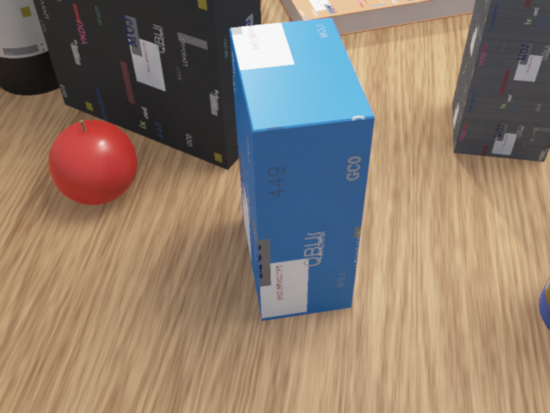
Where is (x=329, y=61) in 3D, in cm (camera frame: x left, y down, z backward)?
(-2.9, -7.7, -34.8)

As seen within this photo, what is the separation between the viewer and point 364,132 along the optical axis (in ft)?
1.056

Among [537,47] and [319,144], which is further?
[537,47]

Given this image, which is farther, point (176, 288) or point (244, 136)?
point (176, 288)

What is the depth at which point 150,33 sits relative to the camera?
467 millimetres

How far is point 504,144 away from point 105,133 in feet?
1.010

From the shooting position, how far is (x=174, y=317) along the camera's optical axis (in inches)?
16.91

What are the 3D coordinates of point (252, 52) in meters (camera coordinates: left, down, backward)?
(0.012, -0.083, -0.355)

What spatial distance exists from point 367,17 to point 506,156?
0.705ft

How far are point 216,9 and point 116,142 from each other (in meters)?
0.121

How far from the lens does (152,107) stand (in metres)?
0.522

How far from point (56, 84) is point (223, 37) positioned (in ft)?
0.743

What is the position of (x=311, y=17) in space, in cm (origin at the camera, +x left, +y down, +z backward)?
(-3.5, -18.3, -63.7)

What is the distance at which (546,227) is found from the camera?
47.9 cm

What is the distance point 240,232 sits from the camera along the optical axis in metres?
0.479

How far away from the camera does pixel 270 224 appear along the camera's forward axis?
35.9 cm

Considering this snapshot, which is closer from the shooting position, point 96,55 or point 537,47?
point 537,47

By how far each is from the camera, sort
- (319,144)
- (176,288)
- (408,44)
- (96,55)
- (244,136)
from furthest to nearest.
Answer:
(408,44) > (96,55) > (176,288) > (244,136) > (319,144)

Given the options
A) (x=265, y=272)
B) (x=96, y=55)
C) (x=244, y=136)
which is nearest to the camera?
(x=244, y=136)

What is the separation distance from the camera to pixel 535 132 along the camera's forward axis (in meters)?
0.506

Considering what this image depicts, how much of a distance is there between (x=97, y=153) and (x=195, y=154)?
94mm

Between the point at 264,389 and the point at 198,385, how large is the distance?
0.130 feet

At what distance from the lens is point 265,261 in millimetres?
382
